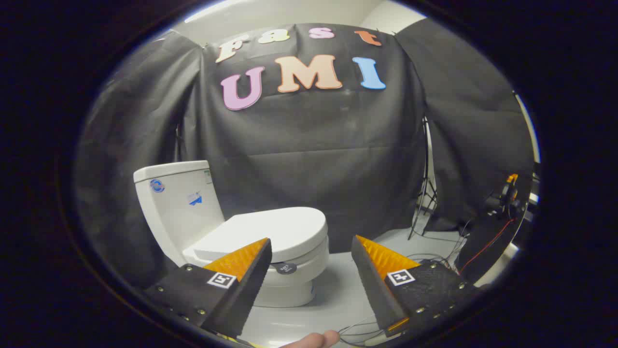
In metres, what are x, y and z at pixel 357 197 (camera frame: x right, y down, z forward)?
(0.248, 0.108, 0.845)

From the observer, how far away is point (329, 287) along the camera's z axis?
0.604 meters

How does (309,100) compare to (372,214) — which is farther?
(372,214)

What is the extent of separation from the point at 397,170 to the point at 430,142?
372 mm

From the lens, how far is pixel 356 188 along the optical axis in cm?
83.0

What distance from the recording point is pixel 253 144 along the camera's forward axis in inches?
31.31

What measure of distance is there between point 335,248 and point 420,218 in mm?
790

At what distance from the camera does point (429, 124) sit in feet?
2.414

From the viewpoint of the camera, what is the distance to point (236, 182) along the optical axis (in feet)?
2.803

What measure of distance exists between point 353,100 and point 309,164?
1.561 feet

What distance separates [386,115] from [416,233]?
0.939 m

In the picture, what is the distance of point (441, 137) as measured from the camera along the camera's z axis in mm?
704

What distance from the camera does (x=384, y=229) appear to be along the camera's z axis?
922 mm

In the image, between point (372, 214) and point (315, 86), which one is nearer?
point (315, 86)

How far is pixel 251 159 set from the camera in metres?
0.816

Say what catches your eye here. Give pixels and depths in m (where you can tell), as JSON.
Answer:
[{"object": "white toilet lid", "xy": [270, 232]}, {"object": "bowl", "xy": [294, 275]}, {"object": "tank", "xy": [178, 203], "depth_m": 0.398}]

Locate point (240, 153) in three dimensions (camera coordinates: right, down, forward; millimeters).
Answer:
(-404, -169, 809)
